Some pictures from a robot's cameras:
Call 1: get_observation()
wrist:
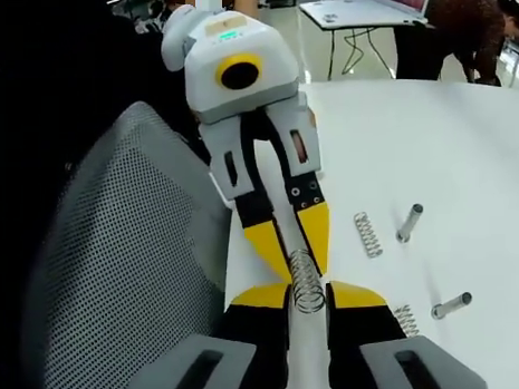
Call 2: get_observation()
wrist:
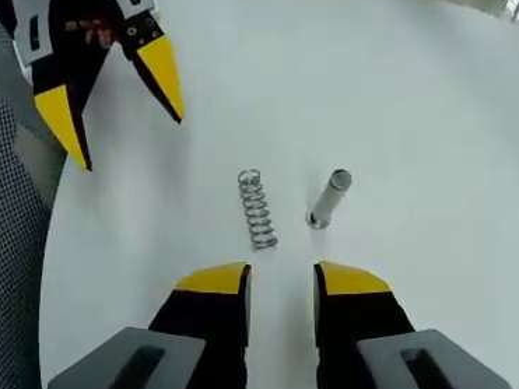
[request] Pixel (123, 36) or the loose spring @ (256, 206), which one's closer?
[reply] pixel (123, 36)
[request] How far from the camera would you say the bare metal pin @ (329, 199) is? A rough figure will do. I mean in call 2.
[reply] ~0.16 m
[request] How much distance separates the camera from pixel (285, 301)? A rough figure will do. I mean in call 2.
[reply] ~0.18 m
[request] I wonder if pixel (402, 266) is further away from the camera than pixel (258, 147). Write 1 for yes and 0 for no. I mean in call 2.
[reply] 0
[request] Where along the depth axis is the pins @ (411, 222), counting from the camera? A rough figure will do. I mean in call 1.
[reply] ~0.19 m
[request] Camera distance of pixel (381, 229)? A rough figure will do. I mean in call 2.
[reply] ~0.20 m
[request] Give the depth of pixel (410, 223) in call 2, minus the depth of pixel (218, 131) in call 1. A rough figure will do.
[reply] 0.04 m
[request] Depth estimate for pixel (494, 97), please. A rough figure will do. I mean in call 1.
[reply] ~0.34 m
